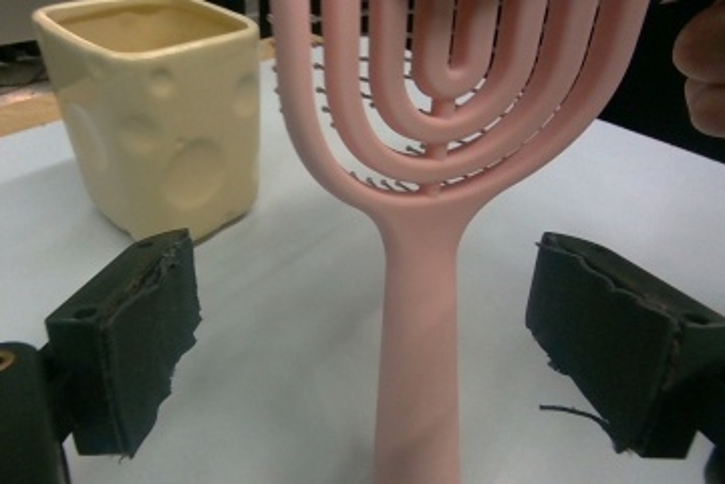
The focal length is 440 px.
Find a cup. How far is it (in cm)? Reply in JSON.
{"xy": [152, 61], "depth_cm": 17.3}
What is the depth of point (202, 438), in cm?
17.2
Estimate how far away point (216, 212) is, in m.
0.245
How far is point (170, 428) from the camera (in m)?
0.174
